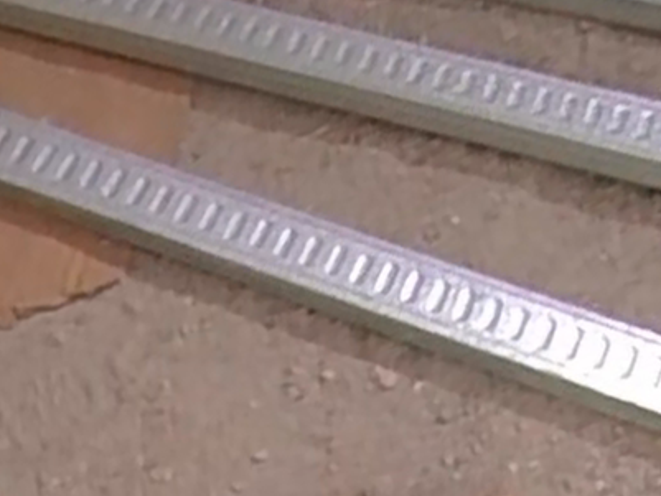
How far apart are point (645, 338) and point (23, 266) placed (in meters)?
0.274

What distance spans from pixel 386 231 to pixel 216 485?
13.5 centimetres

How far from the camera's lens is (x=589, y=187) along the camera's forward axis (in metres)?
0.567

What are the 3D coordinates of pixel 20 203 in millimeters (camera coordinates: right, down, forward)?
(-141, -20, 579)

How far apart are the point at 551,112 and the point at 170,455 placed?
225mm

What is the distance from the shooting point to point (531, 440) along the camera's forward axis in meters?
0.511

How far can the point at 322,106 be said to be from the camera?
0.589 meters

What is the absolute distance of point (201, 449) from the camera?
52.0 cm

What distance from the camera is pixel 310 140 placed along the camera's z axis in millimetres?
591

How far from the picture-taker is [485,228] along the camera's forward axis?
560 millimetres

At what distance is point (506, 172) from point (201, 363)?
0.537 ft

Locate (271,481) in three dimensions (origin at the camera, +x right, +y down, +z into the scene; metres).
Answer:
(-0.024, 0.096, 0.511)

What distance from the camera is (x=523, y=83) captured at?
1.856ft

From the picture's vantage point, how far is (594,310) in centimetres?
52.0

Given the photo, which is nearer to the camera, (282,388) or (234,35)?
(282,388)

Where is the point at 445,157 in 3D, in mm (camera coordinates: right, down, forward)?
(54, -42, 579)

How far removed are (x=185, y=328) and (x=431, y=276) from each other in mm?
111

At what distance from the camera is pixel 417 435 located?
0.516 m

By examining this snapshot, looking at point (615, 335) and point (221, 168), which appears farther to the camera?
point (221, 168)

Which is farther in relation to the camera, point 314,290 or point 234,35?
point 234,35

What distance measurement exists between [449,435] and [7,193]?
9.08 inches
